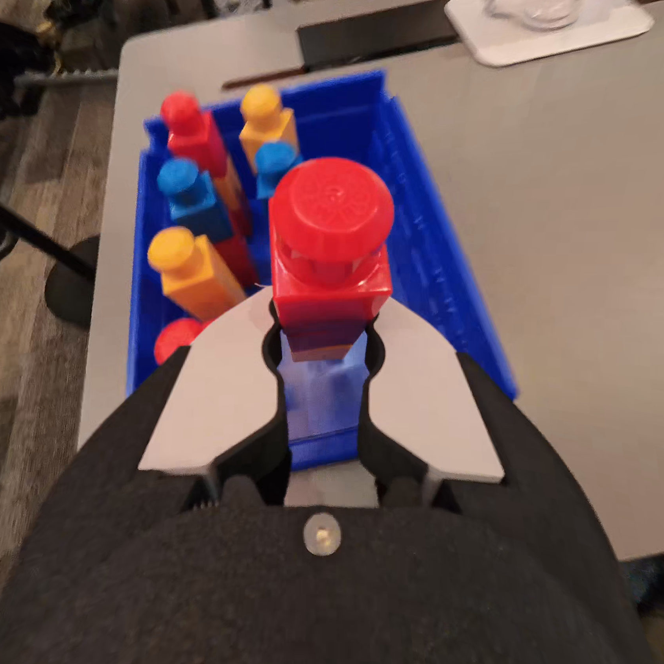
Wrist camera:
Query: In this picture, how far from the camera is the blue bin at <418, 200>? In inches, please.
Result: 9.3 inches.
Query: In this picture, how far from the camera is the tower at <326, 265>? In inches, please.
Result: 2.8 inches.
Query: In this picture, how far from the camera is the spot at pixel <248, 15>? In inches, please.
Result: 18.5 inches.
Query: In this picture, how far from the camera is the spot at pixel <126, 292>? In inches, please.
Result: 12.8 inches.
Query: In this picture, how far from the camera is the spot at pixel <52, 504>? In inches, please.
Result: 2.2 inches.
